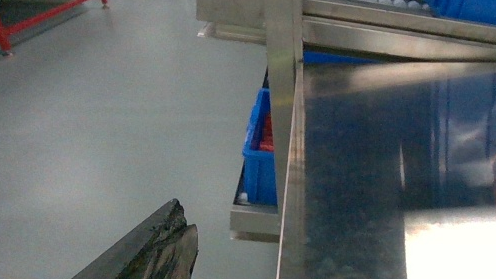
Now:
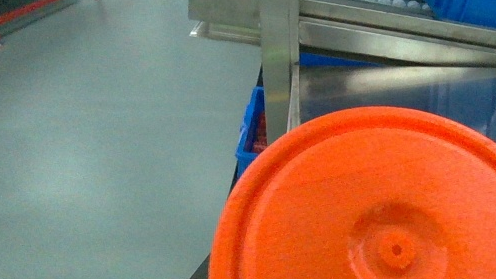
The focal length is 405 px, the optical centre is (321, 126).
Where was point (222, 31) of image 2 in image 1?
[228, 31]
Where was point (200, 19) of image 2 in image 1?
[208, 20]
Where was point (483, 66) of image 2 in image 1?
[482, 61]
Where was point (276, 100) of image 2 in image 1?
[281, 102]
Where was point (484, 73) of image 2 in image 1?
[483, 68]
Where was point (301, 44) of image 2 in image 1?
[305, 42]
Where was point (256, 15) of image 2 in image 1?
[261, 15]
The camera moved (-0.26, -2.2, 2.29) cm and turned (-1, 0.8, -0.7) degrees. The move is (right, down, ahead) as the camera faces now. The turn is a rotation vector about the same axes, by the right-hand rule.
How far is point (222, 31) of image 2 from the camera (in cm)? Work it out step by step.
Match in image 1: (228, 31)
Lens distortion: small
With the camera's turn undone = (228, 31) rotated by (1, -0.8, 0.7) degrees = (223, 22)
Disparity in y = 22 - 31 = -9 px, too small to triangulate
Depth by eye ≈ 74.4 cm
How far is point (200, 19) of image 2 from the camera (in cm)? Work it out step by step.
Match in image 1: (208, 20)
Lens distortion: small
With the camera's turn undone = (208, 20) rotated by (1, -0.8, 0.7) degrees = (203, 11)
Disparity in y = 11 - 19 = -8 px, too small to triangulate
Depth by eye ≈ 70.4 cm
